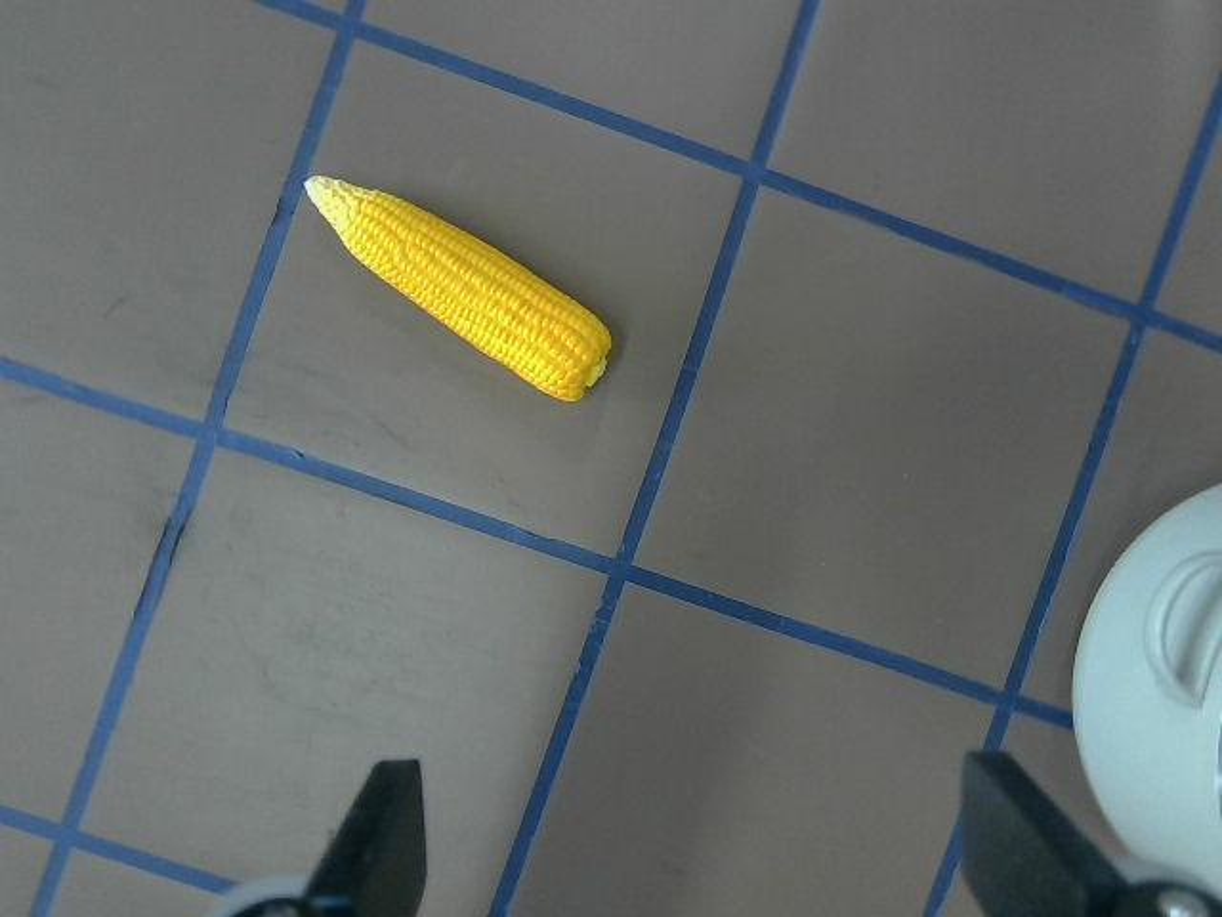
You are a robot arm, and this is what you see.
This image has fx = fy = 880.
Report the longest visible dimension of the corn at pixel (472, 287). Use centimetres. 18.4 centimetres
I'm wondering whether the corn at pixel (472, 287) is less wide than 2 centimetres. no
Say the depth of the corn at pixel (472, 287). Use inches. 17.6 inches
